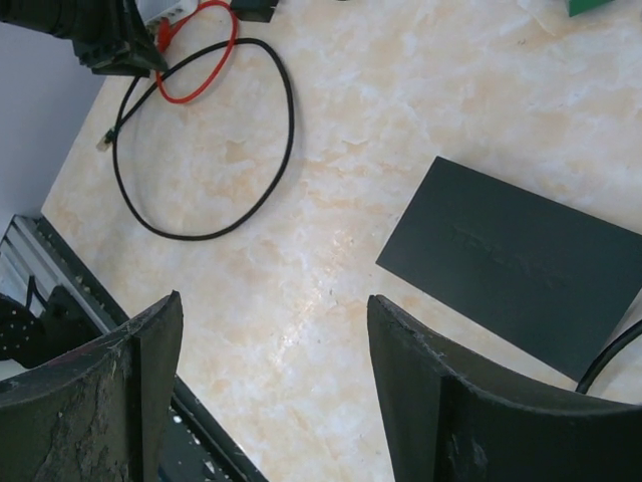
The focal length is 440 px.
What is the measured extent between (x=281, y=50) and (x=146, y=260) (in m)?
0.297

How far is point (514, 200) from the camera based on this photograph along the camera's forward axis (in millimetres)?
320

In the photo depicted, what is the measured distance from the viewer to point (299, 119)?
0.457m

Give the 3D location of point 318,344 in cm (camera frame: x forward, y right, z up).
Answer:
(39.6, -0.3, -9.5)

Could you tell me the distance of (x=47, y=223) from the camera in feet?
2.142

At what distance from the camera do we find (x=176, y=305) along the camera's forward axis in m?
0.133

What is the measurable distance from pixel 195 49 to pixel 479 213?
1.421 feet

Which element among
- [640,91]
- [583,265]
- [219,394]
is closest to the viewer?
[583,265]

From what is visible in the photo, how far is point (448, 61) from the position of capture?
1.288 feet

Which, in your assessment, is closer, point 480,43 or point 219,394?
point 480,43

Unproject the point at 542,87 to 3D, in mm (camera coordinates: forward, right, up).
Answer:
(352, 172, 120)

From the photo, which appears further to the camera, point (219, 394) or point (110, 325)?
point (110, 325)

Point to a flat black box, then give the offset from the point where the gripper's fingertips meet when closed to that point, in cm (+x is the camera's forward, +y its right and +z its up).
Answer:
(523,263), offset (16.1, 15.5, 0.6)

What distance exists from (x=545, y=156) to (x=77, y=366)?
35.0 cm

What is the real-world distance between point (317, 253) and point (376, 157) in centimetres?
10.5

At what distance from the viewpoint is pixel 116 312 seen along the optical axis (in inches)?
21.02

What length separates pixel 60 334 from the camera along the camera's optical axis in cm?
50.6

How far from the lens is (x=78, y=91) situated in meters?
0.690
